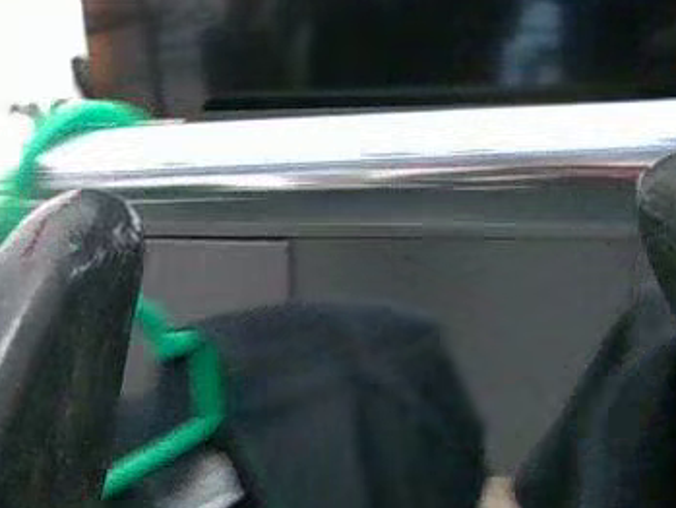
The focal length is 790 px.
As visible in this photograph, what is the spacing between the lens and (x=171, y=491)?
0.864 ft

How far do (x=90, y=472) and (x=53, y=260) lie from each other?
21 millimetres

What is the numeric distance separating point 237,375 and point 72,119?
4.40 inches

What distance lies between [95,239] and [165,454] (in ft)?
0.631

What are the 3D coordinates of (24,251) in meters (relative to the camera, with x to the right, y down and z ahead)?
(-0.031, 0.000, 0.075)

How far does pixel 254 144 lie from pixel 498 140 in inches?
2.38

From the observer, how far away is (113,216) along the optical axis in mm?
88

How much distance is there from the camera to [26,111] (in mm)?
1157

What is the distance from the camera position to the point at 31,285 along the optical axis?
0.070 metres

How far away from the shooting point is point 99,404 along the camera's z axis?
78 mm

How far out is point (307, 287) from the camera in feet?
2.789

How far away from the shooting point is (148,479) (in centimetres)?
25.8

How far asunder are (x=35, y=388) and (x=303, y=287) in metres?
0.787

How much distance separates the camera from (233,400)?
0.870 ft

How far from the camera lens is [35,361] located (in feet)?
0.212

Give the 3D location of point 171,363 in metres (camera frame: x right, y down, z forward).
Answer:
(-0.056, 0.037, 0.261)

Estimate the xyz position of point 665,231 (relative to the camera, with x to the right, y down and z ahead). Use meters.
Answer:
(0.040, -0.003, 0.099)
